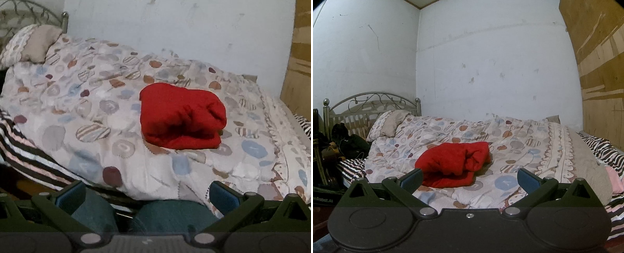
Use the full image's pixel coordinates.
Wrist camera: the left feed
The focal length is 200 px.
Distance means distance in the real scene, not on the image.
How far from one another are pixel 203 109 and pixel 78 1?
2.006m

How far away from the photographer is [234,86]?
877mm

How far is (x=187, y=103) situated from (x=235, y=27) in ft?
5.107

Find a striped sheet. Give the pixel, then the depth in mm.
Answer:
(4, 137), 413 mm

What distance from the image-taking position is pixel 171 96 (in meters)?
0.436

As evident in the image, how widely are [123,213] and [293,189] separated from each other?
0.347 m

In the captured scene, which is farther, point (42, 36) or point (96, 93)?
point (42, 36)

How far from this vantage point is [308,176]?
1.060 feet

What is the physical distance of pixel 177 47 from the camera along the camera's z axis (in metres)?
1.687

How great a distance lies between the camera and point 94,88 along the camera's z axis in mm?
664

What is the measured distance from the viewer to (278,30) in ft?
4.610

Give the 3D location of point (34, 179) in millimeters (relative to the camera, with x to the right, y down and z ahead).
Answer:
(-293, 126, 389)

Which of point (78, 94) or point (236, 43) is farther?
point (236, 43)

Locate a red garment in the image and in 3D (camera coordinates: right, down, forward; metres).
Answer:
(181, 116), at (0.052, -0.020, 0.377)

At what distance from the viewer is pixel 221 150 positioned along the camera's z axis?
420 mm

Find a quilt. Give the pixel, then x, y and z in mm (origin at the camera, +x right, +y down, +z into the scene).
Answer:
(93, 121), at (-160, -15, 483)

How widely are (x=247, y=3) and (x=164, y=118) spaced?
173.7 centimetres

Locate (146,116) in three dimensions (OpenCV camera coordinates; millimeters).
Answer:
(-18, -21, 393)

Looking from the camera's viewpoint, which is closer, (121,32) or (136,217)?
(136,217)

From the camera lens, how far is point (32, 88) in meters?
0.677
